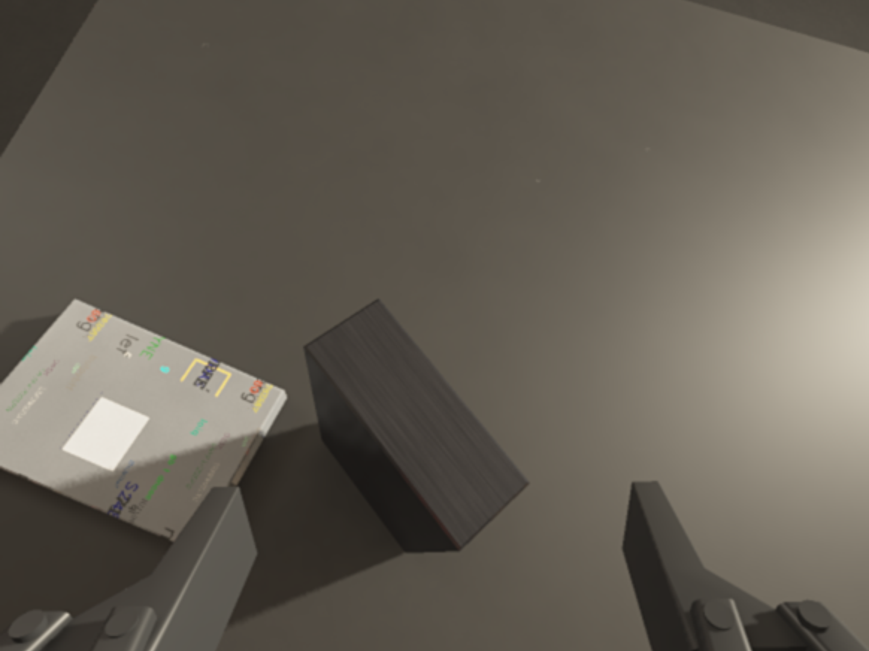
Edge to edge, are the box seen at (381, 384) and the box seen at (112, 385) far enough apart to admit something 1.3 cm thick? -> yes
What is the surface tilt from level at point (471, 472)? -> 0 degrees
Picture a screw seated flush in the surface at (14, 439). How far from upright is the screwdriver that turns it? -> 0 degrees
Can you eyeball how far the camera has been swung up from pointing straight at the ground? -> 24 degrees
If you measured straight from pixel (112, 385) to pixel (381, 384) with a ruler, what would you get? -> 17.3 cm
